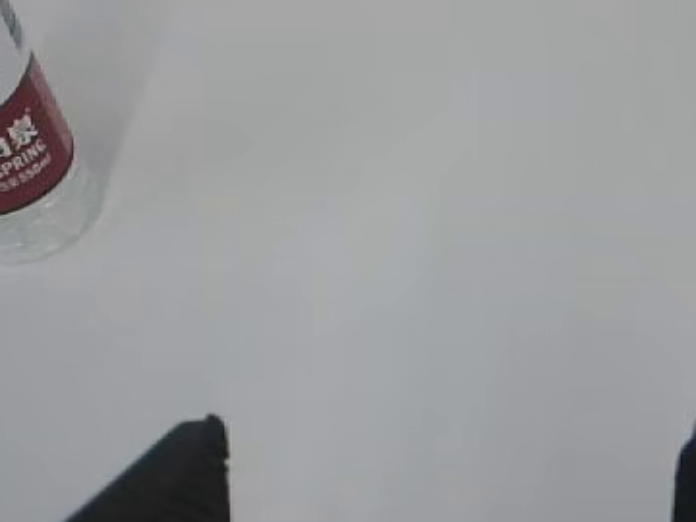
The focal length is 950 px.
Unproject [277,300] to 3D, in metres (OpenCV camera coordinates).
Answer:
(-0.030, 0.017, 0.411)

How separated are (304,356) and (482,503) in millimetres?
95

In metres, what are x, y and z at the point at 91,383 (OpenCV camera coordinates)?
(-0.101, 0.049, 0.396)

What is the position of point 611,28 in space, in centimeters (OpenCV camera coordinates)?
(14.1, -12.5, 49.7)

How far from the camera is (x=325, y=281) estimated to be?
41.5 cm

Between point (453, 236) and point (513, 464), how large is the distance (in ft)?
0.369

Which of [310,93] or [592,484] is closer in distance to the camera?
[592,484]

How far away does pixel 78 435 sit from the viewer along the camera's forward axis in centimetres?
38.2

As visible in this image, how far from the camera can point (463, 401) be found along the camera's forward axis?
37.2 cm

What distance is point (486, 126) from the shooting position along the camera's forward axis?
46.1 centimetres

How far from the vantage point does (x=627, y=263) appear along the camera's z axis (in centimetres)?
40.3

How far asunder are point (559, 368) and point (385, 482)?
0.274 feet

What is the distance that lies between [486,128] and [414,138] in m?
0.036

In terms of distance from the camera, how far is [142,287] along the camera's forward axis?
42.4cm

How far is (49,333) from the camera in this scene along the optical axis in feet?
1.356

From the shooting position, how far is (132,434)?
1.247 feet

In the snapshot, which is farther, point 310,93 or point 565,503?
point 310,93

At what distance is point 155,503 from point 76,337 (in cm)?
32.9

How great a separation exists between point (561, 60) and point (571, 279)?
14.1cm

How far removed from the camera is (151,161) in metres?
0.469
